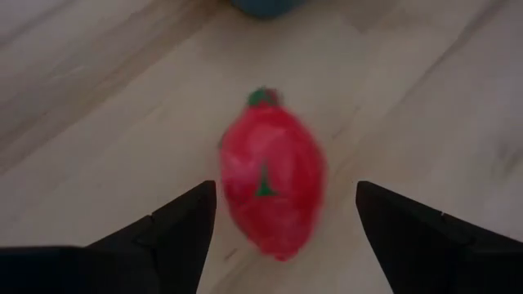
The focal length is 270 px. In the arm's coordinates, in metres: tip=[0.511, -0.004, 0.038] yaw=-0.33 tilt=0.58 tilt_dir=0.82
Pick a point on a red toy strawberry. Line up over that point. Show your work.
Red toy strawberry: at (271, 158)
Going straight down, the gripper lands at: (287, 195)
Gap right in the image: about -0.008 m
Gap up in the image: about 0.014 m
Image right, in the arm's axes = (cos(yaw), sin(yaw)) = (cos(-0.33), sin(-0.33)) = (0.946, -0.324)
Image up, in the arm's axes = (-sin(yaw), cos(yaw)) = (0.324, 0.946)
Move = gap right * image right + gap up * image up = -0.008 * (0.946, -0.324) + 0.014 * (0.324, 0.946) = (-0.003, 0.016) m
Target = tip + move = (0.511, -0.004) + (-0.003, 0.016) = (0.508, 0.012) m
Distance to move = sqrt((-0.003)^2 + 0.016^2) = 0.016 m
Lined up already (within 0.02 m)? 0.016 < 0.02, so yes
